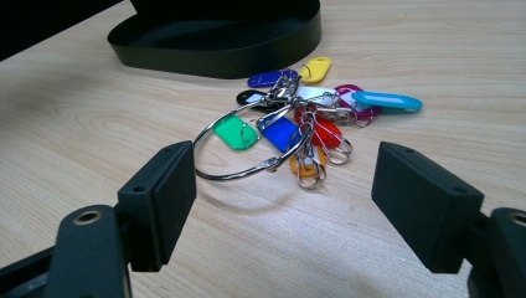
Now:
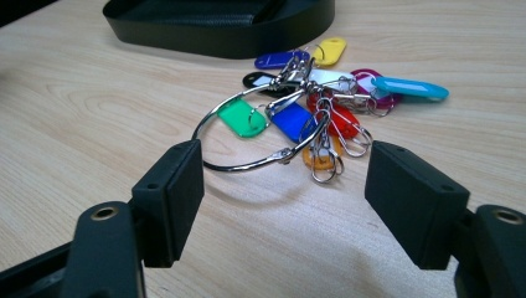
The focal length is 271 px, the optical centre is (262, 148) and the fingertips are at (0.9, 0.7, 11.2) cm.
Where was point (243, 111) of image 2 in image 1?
[236, 125]
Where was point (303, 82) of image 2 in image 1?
[290, 98]
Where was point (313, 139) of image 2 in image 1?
[298, 149]
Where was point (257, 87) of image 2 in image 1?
[249, 104]
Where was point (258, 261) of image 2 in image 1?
[249, 260]
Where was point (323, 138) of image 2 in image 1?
[307, 148]
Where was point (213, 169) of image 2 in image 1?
[208, 179]
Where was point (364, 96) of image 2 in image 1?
[345, 109]
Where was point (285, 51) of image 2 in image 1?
[276, 70]
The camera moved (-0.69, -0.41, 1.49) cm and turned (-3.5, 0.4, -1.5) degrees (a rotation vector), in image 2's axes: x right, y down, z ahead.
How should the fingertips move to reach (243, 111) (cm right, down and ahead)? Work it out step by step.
Same point in image 1: (236, 125)
Lens distortion: small
With the camera's turn undone = (236, 125) rotated by (3.5, -0.4, 1.5) degrees = (235, 107)
Parallax in x = 235 − 243 = -8 px, too small to triangulate
Depth by eye ≈ 18.9 cm
Right of the camera = (x − centre x) × depth / focal length = (243 − 262) × 18.9 / 271 = -1.3 cm
Down from the camera = (y − centre y) × depth / focal length = (111 − 148) × 18.9 / 271 = -2.6 cm
From the fingertips = (right, down, depth) − fingertips = (-1.3, -2.6, 18.9) − (0.9, 0.7, 11.2) = (-2.2, -3.3, 7.7) cm
Would closing now pinch that exact spot? no
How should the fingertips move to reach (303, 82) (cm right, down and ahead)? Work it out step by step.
Same point in image 1: (290, 98)
Lens distortion: small
With the camera's turn undone = (290, 98) rotated by (3.5, -0.4, 1.5) degrees = (290, 81)
Parallax in x = 290 − 303 = -13 px
Pixels from centre = 290 − 262 = 28 px
Depth = (focal length × move right − pixels from centre × move ahead) / parallax = (271 × (-0.69) − 28 × 1.49) / (-13) = (-186.99 − 41.72) / (-13) = -228.71 / (-13) = 17.6 cm
Right of the camera = (x − centre x) × depth / focal length = (303 − 262) × 17.6 / 271 = 2.7 cm
Down from the camera = (y − centre y) × depth / focal length = (82 − 148) × 17.6 / 271 = -4.3 cm
From the fingertips = (right, down, depth) − fingertips = (2.7, -4.3, 17.6) − (0.9, 0.7, 11.2) = (1.8, -5.0, 6.4) cm
Would closing now pinch that exact spot? no
